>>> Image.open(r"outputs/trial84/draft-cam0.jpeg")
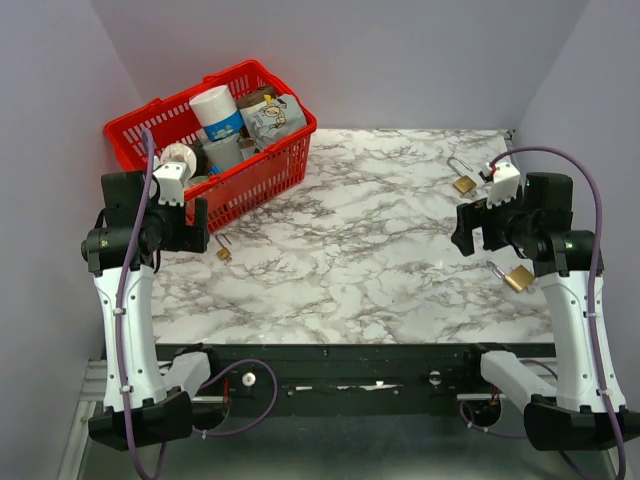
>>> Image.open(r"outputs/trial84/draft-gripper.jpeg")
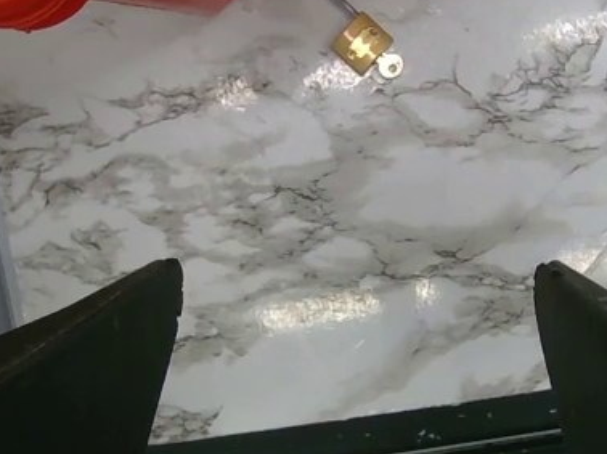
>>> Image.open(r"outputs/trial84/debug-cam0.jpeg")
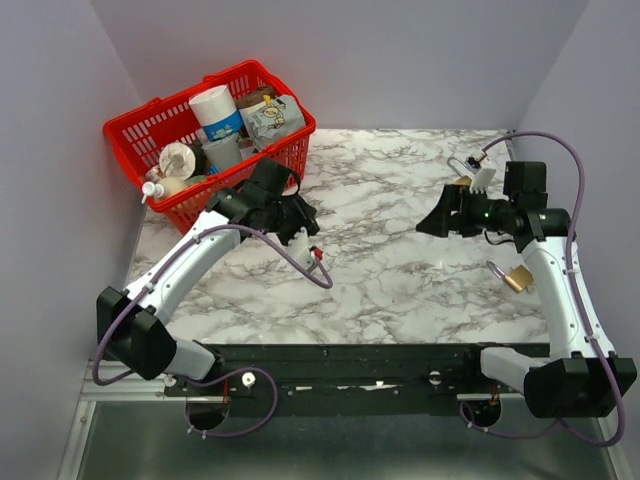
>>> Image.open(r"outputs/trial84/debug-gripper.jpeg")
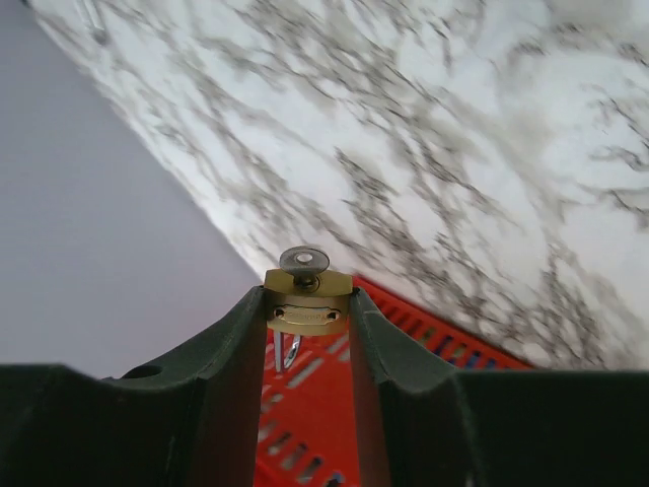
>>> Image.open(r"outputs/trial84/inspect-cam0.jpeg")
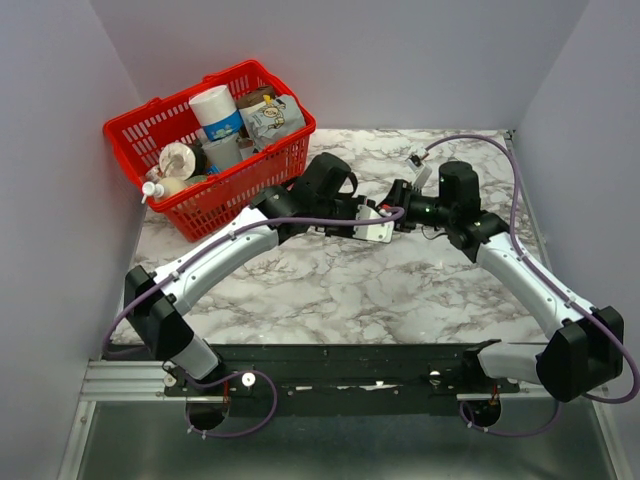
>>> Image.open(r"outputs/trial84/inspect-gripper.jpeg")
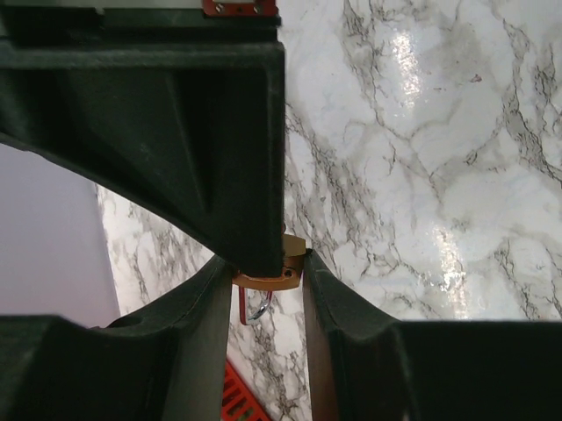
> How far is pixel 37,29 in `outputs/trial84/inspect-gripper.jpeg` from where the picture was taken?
Pixel 37,29 in `outputs/trial84/inspect-gripper.jpeg` sits about 7 cm away.
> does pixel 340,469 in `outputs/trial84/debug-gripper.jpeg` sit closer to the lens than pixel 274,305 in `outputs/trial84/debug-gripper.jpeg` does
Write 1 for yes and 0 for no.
0
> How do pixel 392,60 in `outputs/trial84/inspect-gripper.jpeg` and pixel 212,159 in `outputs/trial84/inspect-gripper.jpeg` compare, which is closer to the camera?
Pixel 212,159 in `outputs/trial84/inspect-gripper.jpeg` is nearer.
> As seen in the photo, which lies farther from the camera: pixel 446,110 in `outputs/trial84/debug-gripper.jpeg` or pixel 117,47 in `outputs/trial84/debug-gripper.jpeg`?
Pixel 117,47 in `outputs/trial84/debug-gripper.jpeg`.
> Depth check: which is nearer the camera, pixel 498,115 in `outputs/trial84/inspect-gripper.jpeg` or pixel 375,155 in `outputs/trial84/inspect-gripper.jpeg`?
It's pixel 498,115 in `outputs/trial84/inspect-gripper.jpeg`.
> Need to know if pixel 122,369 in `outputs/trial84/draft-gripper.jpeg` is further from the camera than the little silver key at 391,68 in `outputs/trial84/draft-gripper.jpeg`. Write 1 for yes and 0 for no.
0
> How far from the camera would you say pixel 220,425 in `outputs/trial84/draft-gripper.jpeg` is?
Looks like 44 cm.
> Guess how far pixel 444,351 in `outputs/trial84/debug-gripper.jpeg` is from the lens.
Around 37 cm.
